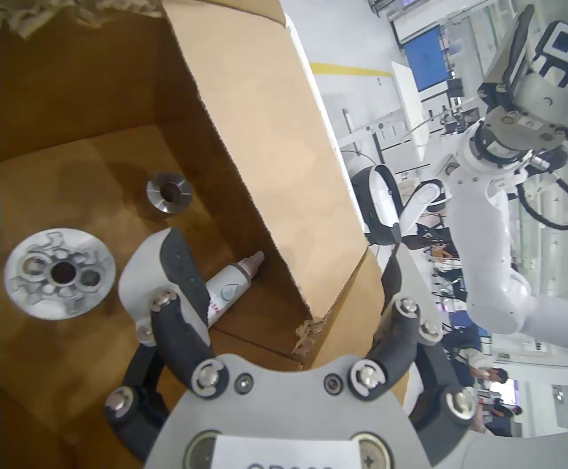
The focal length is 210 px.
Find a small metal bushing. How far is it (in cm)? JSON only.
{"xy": [168, 194], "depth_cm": 19.4}
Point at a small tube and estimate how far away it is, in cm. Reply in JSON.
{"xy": [230, 284], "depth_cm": 24.0}
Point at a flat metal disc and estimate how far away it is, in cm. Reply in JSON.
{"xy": [60, 273], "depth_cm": 12.7}
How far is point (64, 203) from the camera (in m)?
0.171
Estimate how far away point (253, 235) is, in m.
0.300
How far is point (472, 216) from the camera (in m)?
0.320
